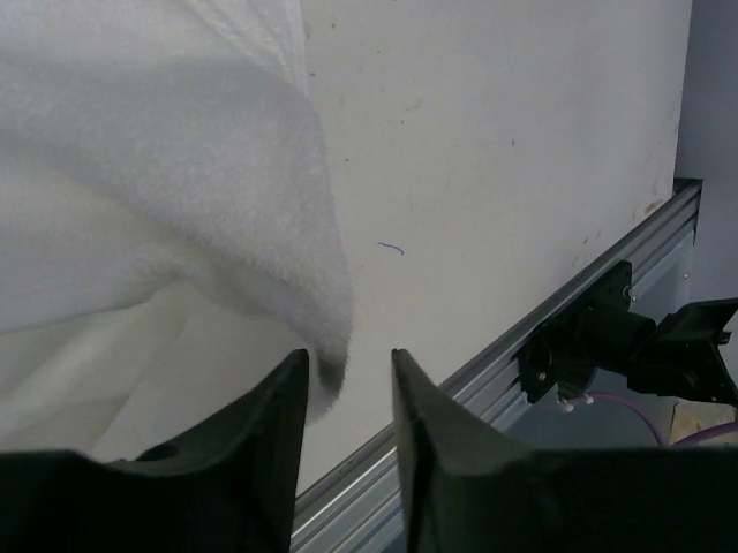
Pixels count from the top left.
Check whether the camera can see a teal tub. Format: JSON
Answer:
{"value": false}
